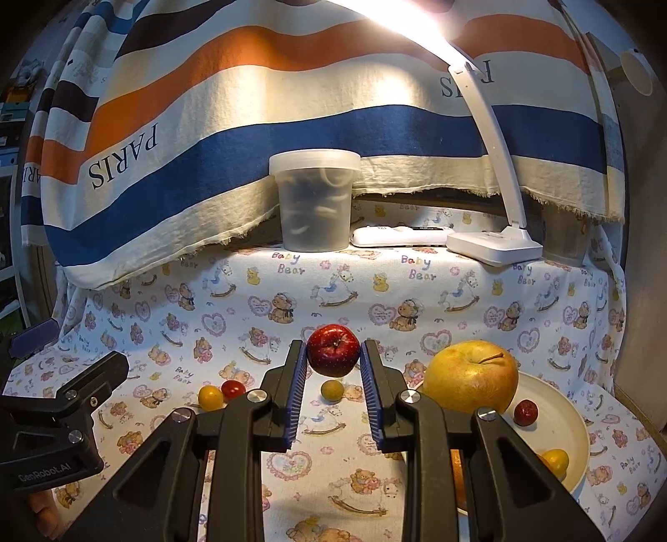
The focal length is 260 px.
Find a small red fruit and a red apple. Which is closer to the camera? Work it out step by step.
Small red fruit: at (526, 409), depth ≈ 17.1 cm
Red apple: at (332, 347), depth ≈ 11.6 cm
Comparison: 11.6 < 17.1
Closer: red apple
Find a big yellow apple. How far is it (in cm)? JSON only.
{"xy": [471, 375], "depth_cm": 16.7}
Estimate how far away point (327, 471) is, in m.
0.162
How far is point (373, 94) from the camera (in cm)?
24.7
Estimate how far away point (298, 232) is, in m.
0.271
